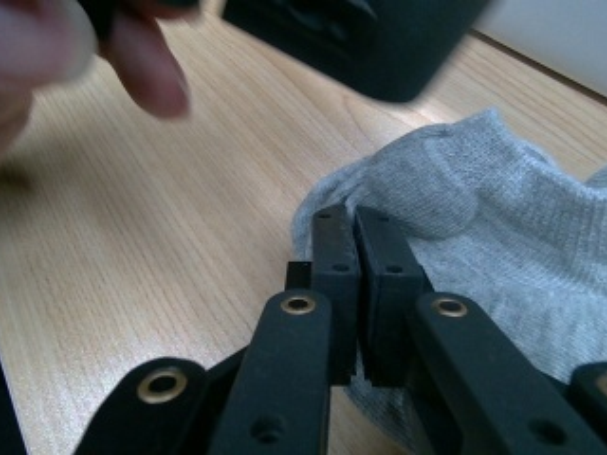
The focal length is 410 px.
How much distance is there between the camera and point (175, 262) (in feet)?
0.42

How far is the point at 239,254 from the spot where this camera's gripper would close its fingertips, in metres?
0.04

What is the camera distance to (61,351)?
4.56 inches

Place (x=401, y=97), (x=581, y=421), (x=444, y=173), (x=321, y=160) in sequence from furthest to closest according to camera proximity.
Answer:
(x=321, y=160) → (x=444, y=173) → (x=401, y=97) → (x=581, y=421)

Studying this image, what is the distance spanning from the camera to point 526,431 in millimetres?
44

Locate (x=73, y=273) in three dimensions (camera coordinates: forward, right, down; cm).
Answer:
(12.9, -7.1, 1.4)

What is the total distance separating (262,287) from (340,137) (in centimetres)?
6.4

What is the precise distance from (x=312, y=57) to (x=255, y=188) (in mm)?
75

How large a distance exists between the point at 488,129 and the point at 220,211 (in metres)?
0.08

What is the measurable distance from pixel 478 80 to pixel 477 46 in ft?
0.07

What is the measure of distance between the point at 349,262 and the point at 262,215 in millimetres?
62

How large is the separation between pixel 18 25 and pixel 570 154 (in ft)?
0.50

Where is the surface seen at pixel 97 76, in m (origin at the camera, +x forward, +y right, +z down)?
(0.180, -0.089, -0.065)

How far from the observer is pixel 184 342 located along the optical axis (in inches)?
4.49

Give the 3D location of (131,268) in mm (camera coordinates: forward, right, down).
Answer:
(128, -53, 13)

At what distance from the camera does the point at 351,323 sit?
0.08 m

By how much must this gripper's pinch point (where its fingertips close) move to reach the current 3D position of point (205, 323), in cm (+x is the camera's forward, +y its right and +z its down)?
(0.5, -4.0, 1.8)

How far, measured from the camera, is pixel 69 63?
6.4cm

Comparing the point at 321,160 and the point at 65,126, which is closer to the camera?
the point at 321,160

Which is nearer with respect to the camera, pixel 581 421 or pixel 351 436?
pixel 581 421

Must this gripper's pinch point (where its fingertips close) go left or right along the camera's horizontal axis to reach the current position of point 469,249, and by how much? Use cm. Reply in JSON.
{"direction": "right", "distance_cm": 2.8}

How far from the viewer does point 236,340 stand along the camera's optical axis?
113mm

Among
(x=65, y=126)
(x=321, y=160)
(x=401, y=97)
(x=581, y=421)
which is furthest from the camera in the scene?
(x=65, y=126)

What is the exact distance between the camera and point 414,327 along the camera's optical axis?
6.8 centimetres

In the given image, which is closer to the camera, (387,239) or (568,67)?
(387,239)

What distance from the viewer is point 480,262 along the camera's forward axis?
0.10m

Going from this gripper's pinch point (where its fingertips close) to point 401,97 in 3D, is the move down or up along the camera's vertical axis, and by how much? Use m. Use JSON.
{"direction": "up", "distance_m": 0.031}
